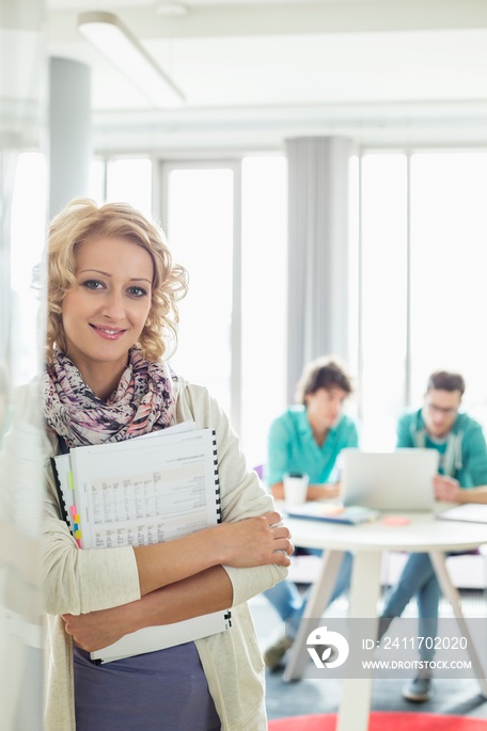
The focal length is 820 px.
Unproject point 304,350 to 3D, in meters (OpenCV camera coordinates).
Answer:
(0.45, -0.11, 5.93)

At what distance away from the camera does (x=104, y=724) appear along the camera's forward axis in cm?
130

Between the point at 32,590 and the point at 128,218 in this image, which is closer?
the point at 32,590

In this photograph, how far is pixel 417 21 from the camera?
14.0 ft

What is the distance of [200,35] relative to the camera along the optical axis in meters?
4.41

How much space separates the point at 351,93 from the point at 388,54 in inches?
29.7

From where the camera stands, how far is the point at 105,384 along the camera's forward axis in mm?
1388

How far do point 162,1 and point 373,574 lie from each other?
3.12 metres

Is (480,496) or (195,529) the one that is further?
(480,496)

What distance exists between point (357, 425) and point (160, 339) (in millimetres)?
2770

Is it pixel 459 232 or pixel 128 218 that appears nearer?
pixel 128 218

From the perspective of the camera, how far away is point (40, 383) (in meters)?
1.03

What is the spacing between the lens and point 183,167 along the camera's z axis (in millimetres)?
6451

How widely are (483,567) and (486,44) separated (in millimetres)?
3192

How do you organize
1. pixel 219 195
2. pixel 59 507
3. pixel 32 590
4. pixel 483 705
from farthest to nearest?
pixel 219 195, pixel 483 705, pixel 59 507, pixel 32 590

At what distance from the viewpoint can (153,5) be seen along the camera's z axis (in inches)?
173

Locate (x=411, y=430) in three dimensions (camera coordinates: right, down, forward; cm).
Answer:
(81, 31, 392)

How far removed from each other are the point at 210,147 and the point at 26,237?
5.60m

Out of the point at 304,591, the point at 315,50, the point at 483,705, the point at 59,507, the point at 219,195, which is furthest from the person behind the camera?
the point at 219,195

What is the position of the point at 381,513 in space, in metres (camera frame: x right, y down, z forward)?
(0.55, 0.59, 3.23)

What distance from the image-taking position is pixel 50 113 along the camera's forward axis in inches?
183

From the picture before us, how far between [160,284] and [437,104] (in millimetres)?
4589

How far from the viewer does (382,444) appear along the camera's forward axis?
5963 mm
